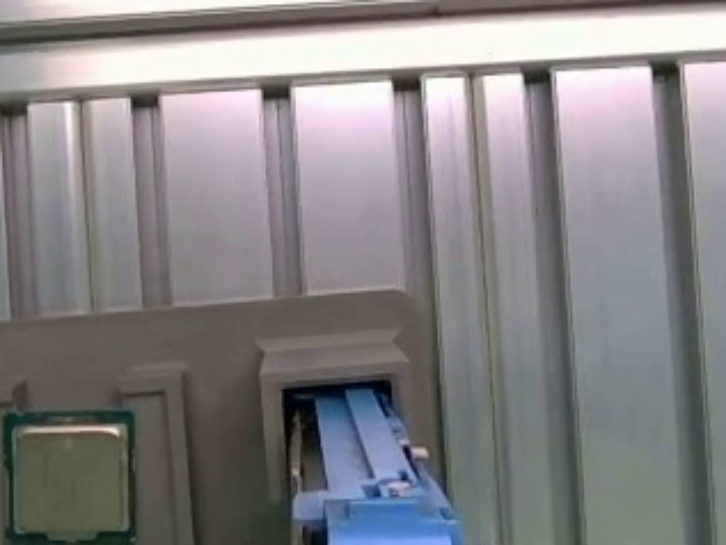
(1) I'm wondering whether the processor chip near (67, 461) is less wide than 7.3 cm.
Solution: Yes.
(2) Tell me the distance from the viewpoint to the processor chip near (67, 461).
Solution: Approximately 24.8 cm.
